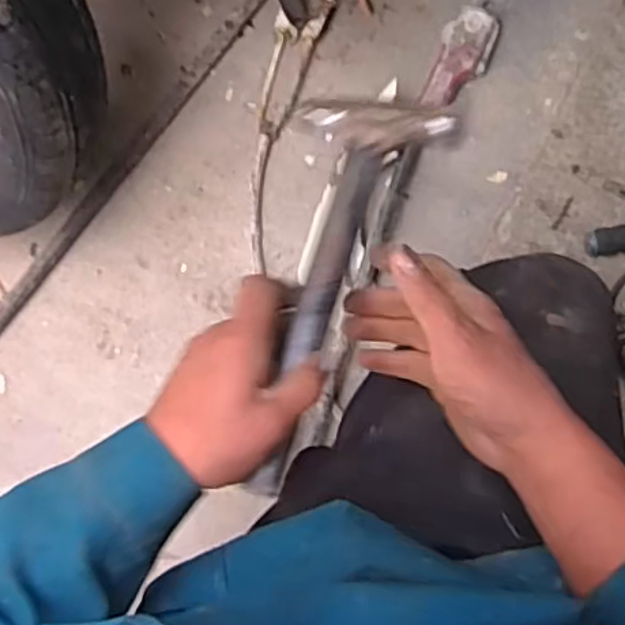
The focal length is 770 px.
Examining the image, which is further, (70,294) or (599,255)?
(70,294)

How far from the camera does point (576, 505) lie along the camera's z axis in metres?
0.431

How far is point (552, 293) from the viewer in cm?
67.8

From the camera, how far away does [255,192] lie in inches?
35.42

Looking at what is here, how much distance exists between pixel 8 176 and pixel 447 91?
0.464 meters

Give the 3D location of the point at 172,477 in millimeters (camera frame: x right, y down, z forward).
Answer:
(-82, 96, 446)

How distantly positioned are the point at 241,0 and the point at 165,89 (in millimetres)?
139

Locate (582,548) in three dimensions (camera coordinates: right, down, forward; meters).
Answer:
(0.147, 0.129, 0.427)

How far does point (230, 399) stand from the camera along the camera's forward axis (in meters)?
0.451

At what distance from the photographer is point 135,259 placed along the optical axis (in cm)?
96.1

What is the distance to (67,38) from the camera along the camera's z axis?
69.8 cm

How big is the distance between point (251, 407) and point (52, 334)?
626mm

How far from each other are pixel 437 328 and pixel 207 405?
142mm

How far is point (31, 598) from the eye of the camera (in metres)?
0.413

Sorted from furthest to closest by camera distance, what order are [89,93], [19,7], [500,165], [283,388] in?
1. [500,165]
2. [89,93]
3. [19,7]
4. [283,388]

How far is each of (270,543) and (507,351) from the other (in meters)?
0.197

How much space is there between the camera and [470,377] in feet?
1.479

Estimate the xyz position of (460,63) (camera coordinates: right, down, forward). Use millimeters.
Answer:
(155, -261, 817)

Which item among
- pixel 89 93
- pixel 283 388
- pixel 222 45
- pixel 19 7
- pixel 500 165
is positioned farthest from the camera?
pixel 222 45

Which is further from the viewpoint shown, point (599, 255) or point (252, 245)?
point (252, 245)

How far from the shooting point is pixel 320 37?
0.892 metres

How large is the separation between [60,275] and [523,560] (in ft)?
2.304

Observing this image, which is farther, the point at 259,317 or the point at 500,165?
the point at 500,165
